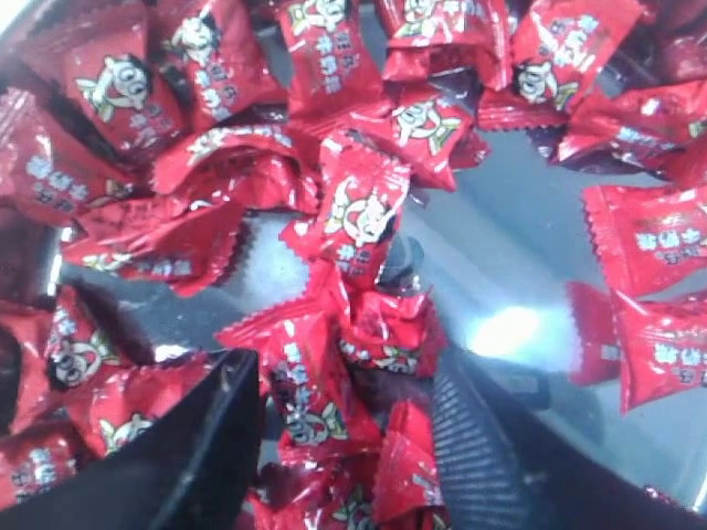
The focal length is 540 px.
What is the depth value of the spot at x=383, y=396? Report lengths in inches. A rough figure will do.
about 6 in
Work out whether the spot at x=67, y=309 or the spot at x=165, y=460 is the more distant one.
the spot at x=67, y=309
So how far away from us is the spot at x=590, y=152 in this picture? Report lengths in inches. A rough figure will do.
about 5 in
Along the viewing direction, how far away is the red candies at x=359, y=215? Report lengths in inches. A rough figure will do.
about 5 in
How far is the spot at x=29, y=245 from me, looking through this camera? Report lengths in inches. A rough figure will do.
about 5 in
